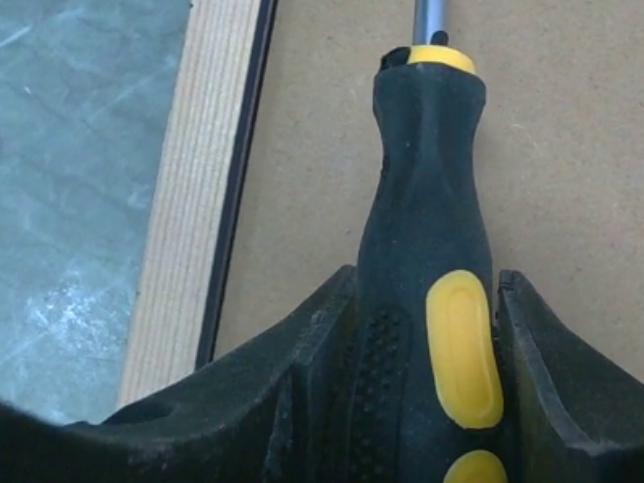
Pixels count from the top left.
(1) how far is it the surface at (304, 97) to the surface at (7, 165)
(in centimeters)
Solution: Looks like 7.3 centimetres.
(2) Estimate the true distance between the surface at (249, 239) and the surface at (139, 37). (in centimeters)
Solution: I get 5.7 centimetres.
(3) Compared with the surface at (249, 239), is the surface at (434, 220) farther from the camera? (Y/N)
Solution: N
(4) In terms of distance from the camera, by what margin does the surface at (262, 84) exceed the surface at (478, 314), in centimeters?
Solution: Looks like 5.1 centimetres.
